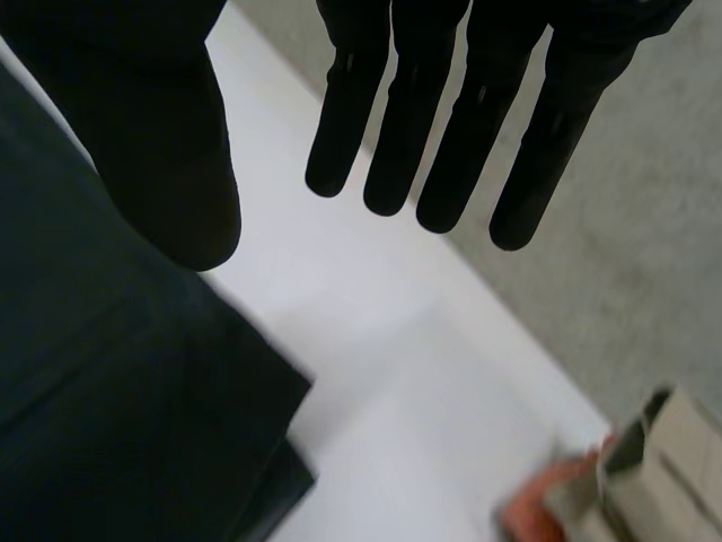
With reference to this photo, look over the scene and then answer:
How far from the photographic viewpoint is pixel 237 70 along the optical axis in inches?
23.31

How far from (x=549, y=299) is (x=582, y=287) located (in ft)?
0.144

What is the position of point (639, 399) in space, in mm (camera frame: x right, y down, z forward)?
(371, 173, 578)

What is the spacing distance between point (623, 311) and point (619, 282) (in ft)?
0.122

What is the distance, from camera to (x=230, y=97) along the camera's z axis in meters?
0.529

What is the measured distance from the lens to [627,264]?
0.531 meters

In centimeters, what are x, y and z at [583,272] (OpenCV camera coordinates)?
(28.7, 0.7, 56.0)

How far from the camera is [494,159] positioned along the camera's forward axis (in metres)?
0.639

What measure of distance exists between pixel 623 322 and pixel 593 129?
9.46 inches

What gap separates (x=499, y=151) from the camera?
0.633 m

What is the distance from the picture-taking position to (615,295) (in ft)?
1.797

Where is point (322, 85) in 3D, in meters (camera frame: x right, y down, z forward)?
(-0.056, -0.294, 0.715)

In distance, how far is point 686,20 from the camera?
0.450m

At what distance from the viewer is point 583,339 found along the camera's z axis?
0.585 metres

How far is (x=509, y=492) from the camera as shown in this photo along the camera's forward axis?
393 millimetres
